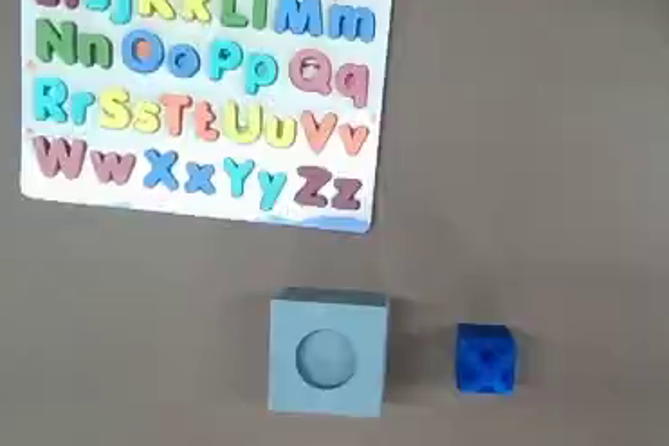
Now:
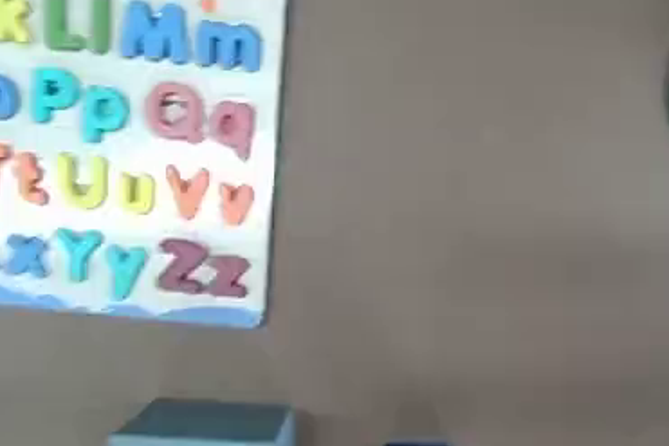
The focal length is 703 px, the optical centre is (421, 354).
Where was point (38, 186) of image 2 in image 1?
[211, 126]
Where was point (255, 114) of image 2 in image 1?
[369, 73]
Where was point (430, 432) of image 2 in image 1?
[491, 315]
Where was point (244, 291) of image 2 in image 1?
[358, 205]
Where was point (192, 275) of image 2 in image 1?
[320, 192]
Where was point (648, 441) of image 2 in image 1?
[657, 324]
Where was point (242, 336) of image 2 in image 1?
[355, 239]
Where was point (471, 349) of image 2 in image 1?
[524, 251]
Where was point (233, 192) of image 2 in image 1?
[352, 131]
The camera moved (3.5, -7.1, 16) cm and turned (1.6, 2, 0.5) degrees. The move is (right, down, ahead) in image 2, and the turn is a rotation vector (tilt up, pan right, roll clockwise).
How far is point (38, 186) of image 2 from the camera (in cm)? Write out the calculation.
Same point in image 1: (211, 126)
Lens distortion: small
Without the rotation = (211, 126) rotated by (-1.6, -2, -0.5) degrees = (184, 147)
Parallax in x = 184 − 38 = 146 px
Pixels from centre = 184 − 421 = -237 px
Depth = (focal length × move right − pixels from centre × move ahead) / parallax = (703 × 3.5 − (-237) × 16) / 146 = (2460.5 − (-3792)) / 146 = 6252.5 / 146 = 42.8 cm
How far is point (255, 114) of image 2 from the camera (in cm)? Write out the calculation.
Same point in image 1: (369, 73)
Lens distortion: small
Without the rotation = (369, 73) rotated by (-1.6, -2, -0.5) degrees = (343, 95)
Parallax in x = 343 − 255 = 88 px
Pixels from centre = 343 − 421 = -78 px
Depth = (focal length × move right − pixels from centre × move ahead) / parallax = (703 × 3.5 − (-78) × 16) / 88 = (2460.5 − (-1248)) / 88 = 3708.5 / 88 = 42.1 cm
